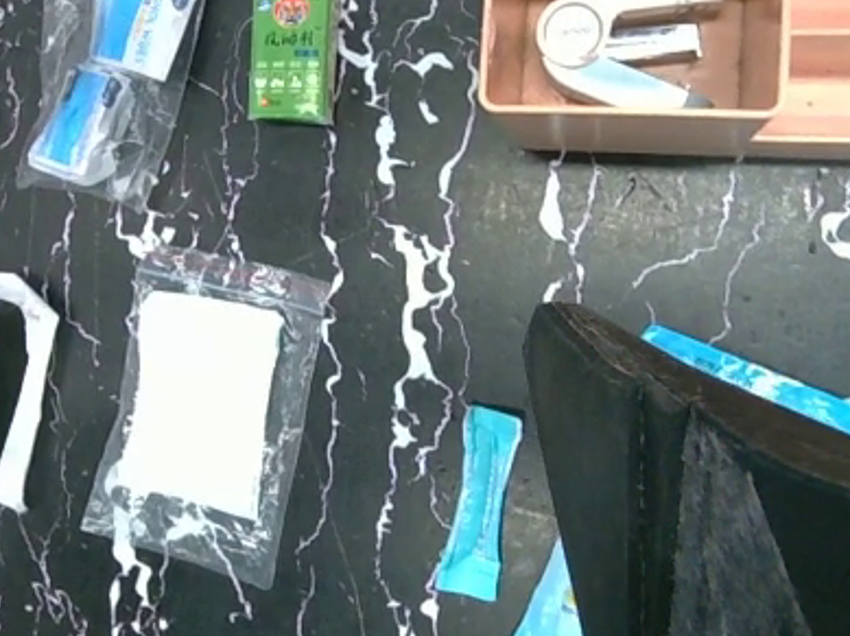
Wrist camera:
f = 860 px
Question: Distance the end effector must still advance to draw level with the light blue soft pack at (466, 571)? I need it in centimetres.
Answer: 2.5 cm in the pointing direction.

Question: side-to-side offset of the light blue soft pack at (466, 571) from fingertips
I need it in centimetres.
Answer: 6.6 cm to the right to line up with the light blue soft pack at (466, 571).

